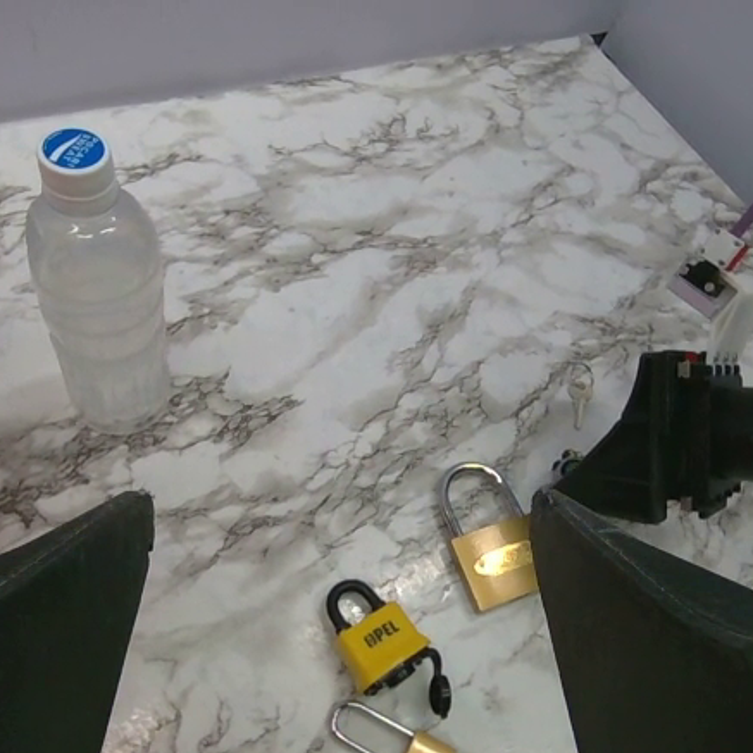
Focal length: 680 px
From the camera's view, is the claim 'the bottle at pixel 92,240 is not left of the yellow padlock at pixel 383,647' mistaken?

yes

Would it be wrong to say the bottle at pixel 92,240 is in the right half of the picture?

yes

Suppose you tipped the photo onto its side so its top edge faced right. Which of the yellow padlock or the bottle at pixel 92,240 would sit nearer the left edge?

the yellow padlock

